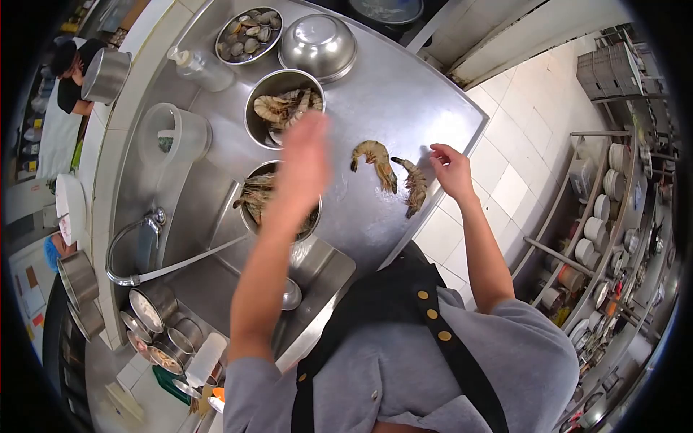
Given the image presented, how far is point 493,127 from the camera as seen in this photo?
1239 millimetres

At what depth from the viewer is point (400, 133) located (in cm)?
47.4

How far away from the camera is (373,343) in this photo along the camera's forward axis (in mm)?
252

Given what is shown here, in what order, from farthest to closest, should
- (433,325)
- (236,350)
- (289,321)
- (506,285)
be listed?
(289,321) → (506,285) → (236,350) → (433,325)

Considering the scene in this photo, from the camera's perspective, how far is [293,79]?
39.8 centimetres

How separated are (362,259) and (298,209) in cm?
30.0

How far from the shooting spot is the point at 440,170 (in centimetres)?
40.7

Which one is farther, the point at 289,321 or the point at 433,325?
the point at 289,321

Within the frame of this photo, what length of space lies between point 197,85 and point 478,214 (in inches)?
27.27

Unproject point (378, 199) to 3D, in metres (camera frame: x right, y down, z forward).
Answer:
(0.070, -0.024, 0.501)

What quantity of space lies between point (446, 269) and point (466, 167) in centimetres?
115.6

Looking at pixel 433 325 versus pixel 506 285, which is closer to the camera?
pixel 433 325

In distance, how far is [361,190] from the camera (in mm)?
496

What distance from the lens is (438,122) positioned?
18.32 inches

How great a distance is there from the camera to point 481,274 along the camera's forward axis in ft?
1.165

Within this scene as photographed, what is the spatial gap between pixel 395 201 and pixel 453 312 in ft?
0.941

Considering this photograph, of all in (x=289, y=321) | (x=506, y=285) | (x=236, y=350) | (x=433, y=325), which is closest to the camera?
(x=433, y=325)

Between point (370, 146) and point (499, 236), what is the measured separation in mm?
1524

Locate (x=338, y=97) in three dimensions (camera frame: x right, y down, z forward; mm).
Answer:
(-21, -251, 451)

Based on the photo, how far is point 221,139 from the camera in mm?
468

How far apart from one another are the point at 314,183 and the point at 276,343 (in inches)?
28.42

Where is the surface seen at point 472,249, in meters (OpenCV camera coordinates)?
(0.235, 0.073, 0.371)
